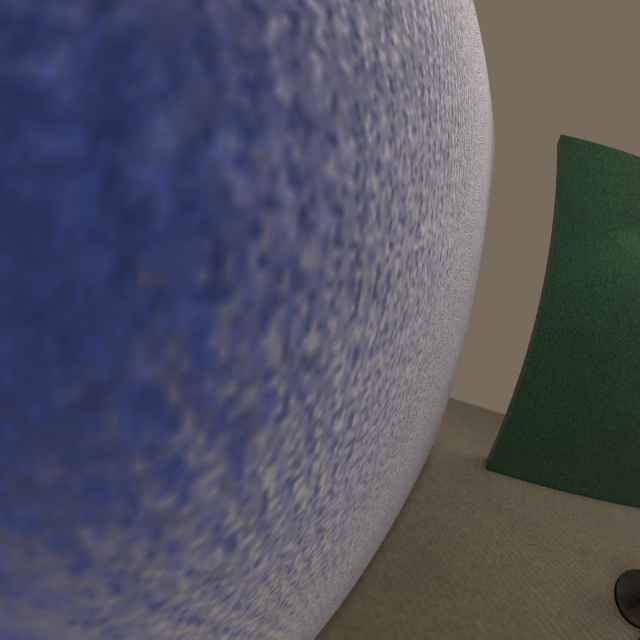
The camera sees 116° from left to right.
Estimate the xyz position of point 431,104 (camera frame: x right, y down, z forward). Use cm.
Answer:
(12.5, -24.1, 28.1)

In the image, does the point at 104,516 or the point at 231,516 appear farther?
the point at 231,516

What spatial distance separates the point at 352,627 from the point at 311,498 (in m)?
1.120

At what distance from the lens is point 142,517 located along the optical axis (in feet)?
0.318

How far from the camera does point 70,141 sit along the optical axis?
5.2cm

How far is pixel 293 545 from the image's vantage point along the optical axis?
0.246 meters

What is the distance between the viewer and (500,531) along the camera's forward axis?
1250mm

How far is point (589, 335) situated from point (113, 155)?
6.967 feet

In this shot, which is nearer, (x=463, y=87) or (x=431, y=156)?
(x=431, y=156)

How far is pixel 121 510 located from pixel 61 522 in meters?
0.026

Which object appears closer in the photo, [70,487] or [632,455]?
[70,487]

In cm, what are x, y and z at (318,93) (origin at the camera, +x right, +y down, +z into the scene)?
(-0.1, -11.1, 12.7)

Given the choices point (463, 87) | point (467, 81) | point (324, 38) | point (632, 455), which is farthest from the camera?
point (632, 455)

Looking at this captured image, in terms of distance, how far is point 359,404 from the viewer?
0.944ft

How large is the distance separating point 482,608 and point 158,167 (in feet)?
5.340

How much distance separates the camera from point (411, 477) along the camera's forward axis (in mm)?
1233

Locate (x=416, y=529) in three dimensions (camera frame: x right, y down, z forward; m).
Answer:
(0.490, 1.063, 1.309)

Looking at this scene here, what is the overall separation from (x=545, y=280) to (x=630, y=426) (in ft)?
3.807

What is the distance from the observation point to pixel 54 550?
0.061m

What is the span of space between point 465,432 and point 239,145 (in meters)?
2.706

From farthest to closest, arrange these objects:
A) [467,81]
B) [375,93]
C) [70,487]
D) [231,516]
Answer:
[467,81] → [375,93] → [231,516] → [70,487]

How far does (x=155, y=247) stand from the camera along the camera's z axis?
8.5 cm

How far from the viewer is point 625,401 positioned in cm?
126.5
